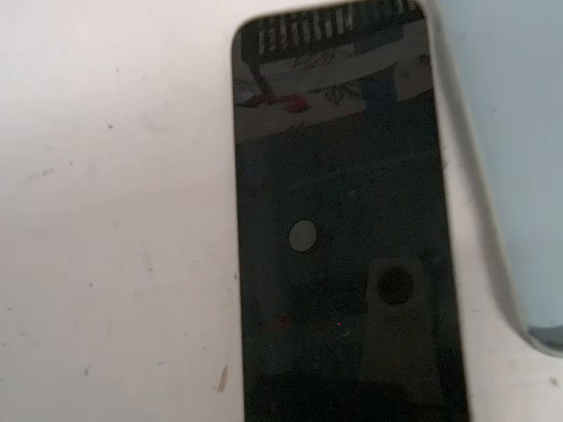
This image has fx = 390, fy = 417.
Along the camera's viewing axis, the black phone at x=349, y=237 is 0.124m out.
Measured from the camera, the point at x=22, y=419 is 0.153m away.
The point at x=166, y=278 has a depth from the camera of 0.148m.
Measured in 3D, the distance from the point at x=476, y=119 to the black phone at x=349, y=237 is 0.058m.
